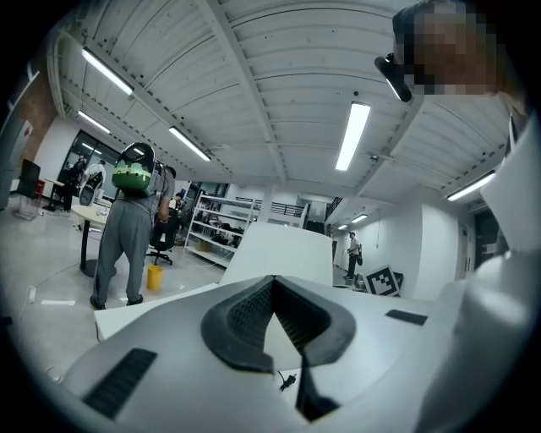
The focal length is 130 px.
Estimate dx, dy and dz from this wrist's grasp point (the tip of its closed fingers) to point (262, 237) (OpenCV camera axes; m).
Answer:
(-0.020, -0.021, 0.069)

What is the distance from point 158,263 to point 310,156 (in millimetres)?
3893

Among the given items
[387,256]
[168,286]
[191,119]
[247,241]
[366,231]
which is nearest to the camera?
[247,241]

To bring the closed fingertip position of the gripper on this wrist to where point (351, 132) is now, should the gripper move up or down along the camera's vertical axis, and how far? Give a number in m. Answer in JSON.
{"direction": "up", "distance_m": 1.021}

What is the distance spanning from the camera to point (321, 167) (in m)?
2.685

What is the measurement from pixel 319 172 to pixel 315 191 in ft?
2.024

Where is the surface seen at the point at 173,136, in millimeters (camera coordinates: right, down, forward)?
(-2559, -2052, 2545)

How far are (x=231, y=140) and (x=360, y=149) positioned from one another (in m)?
2.600

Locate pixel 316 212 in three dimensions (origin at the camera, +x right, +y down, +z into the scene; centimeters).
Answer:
(202.9, -8.5, 551.3)

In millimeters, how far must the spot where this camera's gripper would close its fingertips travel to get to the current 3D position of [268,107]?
2224

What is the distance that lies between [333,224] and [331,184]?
2.641 meters

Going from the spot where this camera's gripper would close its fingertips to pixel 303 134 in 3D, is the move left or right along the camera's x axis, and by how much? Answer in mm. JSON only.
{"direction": "right", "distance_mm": 539}

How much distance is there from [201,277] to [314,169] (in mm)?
3448

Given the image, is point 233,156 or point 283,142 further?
point 233,156

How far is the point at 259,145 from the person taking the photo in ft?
8.288

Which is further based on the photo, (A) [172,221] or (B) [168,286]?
(A) [172,221]

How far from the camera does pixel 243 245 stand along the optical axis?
0.616 ft

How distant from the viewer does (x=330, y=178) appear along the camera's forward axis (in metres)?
2.991

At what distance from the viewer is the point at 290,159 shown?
108.23 inches

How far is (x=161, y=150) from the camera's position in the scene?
3231mm

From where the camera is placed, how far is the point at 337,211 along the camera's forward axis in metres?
4.377

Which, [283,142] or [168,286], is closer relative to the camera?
[168,286]

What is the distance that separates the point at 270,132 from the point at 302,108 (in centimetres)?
67.1

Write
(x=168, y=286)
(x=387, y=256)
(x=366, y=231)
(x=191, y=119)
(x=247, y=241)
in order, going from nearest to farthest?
1. (x=247, y=241)
2. (x=168, y=286)
3. (x=191, y=119)
4. (x=387, y=256)
5. (x=366, y=231)

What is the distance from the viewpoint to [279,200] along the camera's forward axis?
5.886m

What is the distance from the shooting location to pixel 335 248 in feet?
14.624

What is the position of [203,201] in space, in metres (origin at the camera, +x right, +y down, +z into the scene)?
(-2.228, -0.423, 3.879)
